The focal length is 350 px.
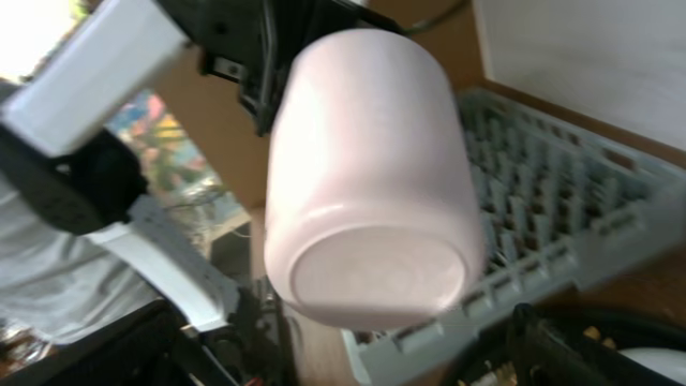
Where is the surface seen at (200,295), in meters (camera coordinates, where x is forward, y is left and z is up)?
(0.428, 0.172, -0.128)

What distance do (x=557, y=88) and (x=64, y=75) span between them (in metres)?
0.872

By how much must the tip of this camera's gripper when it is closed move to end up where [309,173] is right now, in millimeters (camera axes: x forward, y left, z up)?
(0, 8, 40)

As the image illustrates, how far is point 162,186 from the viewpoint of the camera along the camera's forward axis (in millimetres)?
2483

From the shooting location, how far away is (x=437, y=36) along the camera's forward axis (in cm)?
92.7

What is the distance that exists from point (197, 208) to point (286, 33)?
8.878ft

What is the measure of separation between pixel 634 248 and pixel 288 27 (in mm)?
520

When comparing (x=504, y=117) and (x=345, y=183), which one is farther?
(x=504, y=117)

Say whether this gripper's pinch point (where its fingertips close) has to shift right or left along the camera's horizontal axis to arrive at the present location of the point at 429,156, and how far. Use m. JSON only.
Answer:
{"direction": "right", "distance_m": 0.024}

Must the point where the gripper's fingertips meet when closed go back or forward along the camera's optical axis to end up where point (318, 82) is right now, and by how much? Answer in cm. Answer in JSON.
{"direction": "forward", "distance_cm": 2.1}

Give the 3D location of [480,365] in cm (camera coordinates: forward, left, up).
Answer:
(44.3, -18.1, -22.2)

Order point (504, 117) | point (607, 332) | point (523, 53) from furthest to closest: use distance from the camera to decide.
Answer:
point (523, 53) > point (504, 117) > point (607, 332)

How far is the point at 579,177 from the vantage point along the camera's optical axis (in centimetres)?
58.3

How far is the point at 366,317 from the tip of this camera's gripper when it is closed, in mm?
17

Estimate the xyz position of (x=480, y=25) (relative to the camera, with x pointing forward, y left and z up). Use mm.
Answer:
(930, -380, 448)

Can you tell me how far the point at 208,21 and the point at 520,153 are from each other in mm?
645

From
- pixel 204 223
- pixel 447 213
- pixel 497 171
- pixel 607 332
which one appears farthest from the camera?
pixel 204 223

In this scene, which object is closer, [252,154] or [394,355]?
[394,355]

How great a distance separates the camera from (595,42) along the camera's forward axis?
0.627 m

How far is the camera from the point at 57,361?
0.061 meters

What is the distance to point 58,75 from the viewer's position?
0.264m

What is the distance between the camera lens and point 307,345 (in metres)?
0.580

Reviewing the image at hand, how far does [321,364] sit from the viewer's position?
54.5cm

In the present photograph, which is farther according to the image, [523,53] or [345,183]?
[523,53]

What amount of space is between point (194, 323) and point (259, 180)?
575 mm

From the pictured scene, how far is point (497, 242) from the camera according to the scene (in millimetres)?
540

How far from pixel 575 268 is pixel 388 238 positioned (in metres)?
0.462
